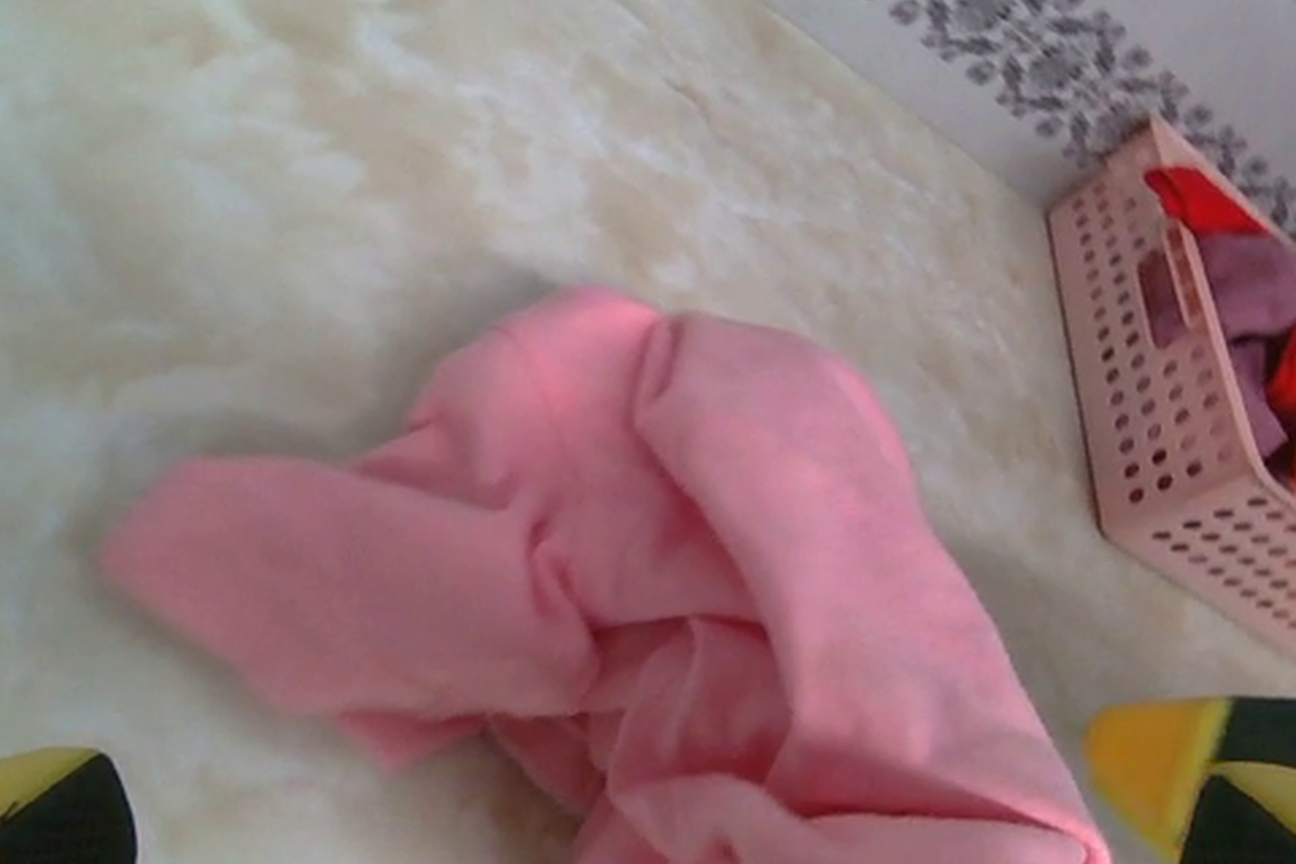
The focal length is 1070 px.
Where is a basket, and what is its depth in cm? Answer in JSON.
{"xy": [1189, 495], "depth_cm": 47.0}
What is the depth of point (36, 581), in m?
0.219
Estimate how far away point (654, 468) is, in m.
0.260
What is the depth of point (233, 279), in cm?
28.0
